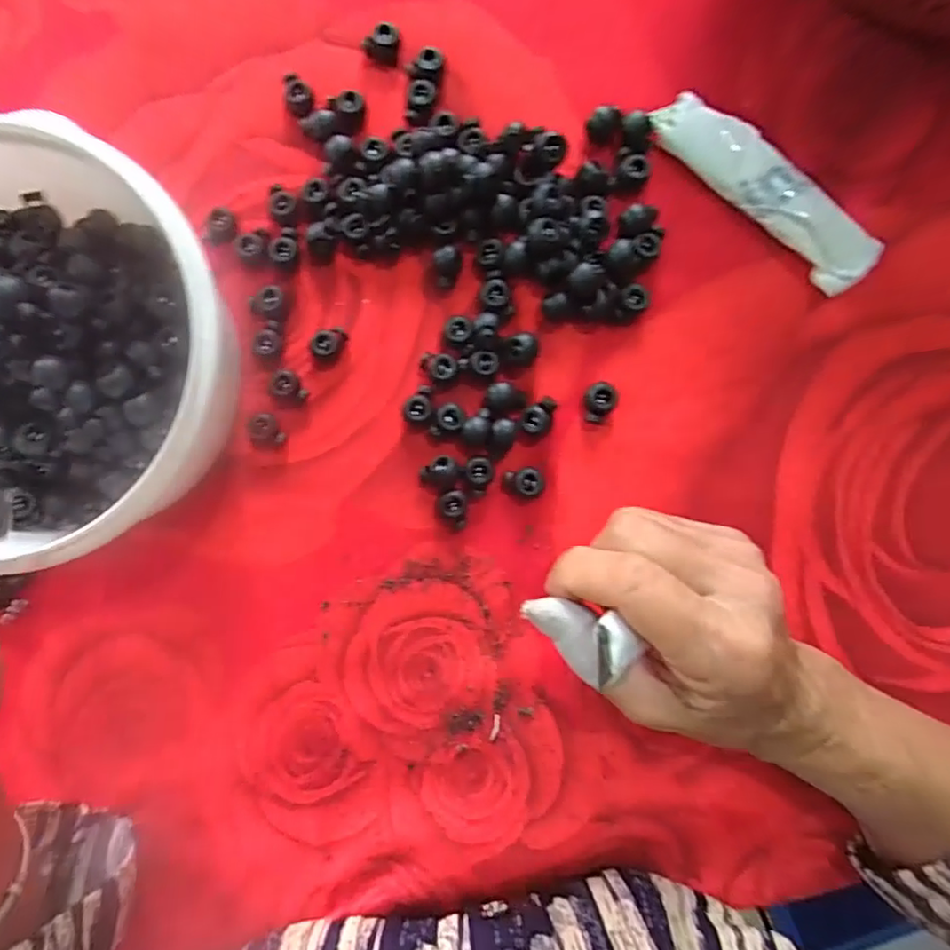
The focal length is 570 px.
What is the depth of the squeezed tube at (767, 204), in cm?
26.1
